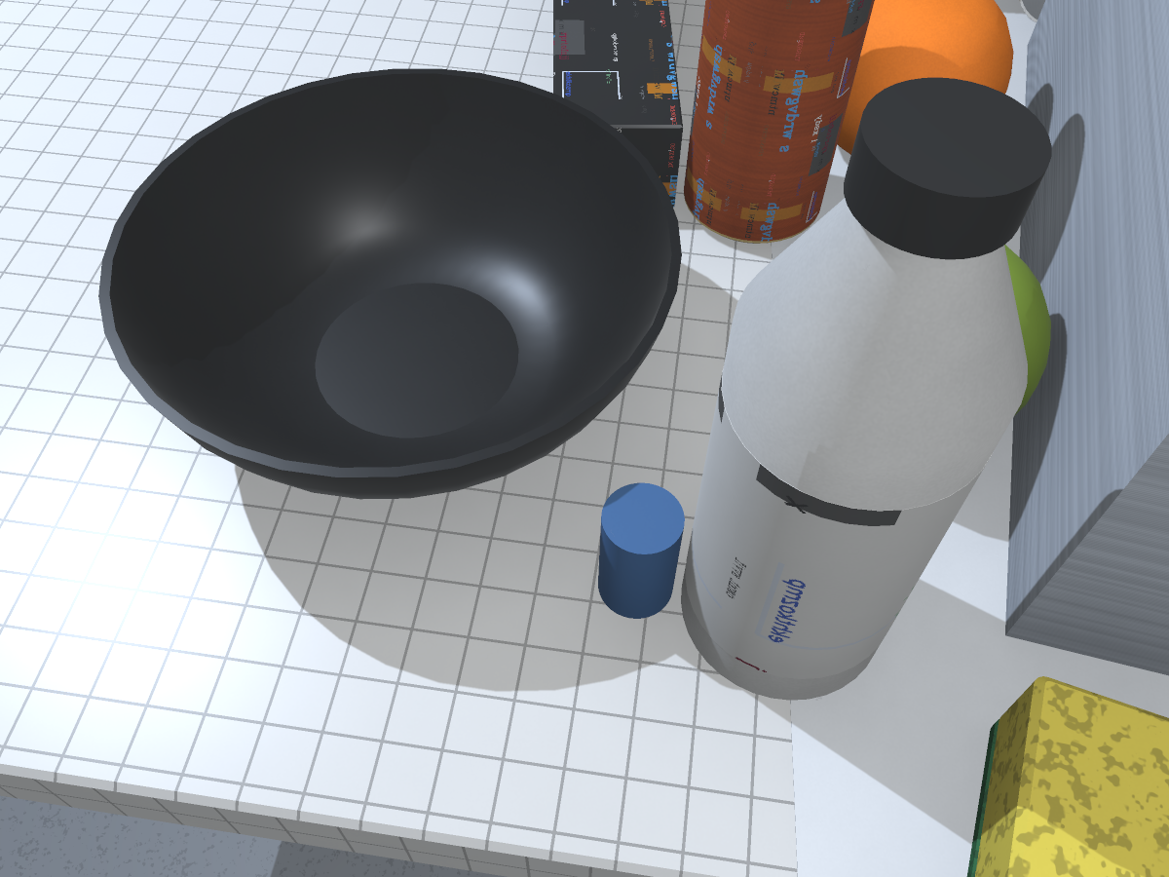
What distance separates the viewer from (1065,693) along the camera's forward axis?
0.25 meters

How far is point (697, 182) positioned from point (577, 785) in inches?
8.58

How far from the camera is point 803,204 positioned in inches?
14.60

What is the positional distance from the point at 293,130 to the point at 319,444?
11.3 cm

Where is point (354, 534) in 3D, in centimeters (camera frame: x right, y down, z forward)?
(-7.0, 2.9, 31.1)

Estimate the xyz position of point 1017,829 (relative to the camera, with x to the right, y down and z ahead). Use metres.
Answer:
(0.097, 0.088, 0.230)

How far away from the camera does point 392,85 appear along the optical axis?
1.161 feet

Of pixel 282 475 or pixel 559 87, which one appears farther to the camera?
pixel 559 87

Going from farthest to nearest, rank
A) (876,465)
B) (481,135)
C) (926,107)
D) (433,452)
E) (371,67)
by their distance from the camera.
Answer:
(371,67) > (481,135) > (433,452) > (876,465) > (926,107)

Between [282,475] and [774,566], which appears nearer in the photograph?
[774,566]

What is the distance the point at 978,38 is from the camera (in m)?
0.36

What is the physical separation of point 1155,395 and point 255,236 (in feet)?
0.91

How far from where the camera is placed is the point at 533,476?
0.33 metres

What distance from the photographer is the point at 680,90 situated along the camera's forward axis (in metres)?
0.44

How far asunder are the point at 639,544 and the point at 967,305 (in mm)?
117

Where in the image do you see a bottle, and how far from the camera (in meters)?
(863, 392), 0.183 meters

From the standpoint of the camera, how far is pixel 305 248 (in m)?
0.36

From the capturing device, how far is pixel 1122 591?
0.26 m

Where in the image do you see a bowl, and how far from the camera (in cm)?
[392, 281], 36.7 cm
